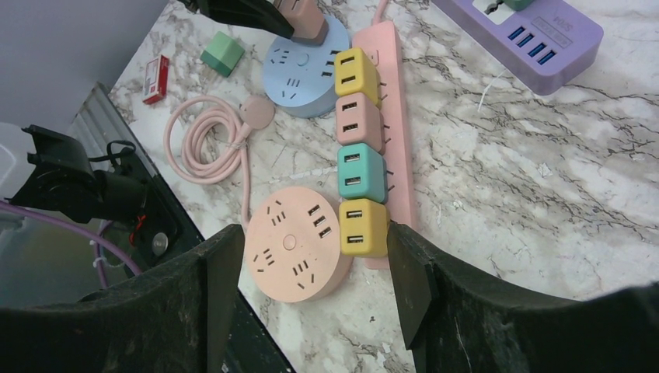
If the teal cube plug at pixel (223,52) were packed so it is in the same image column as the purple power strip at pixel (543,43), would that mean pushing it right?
yes
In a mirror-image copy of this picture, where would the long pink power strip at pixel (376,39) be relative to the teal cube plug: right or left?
left
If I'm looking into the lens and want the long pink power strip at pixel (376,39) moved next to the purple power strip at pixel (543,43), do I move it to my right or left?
left
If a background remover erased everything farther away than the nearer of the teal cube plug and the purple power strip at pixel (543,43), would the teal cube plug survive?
no
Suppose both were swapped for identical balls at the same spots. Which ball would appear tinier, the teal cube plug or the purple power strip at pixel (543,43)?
the teal cube plug
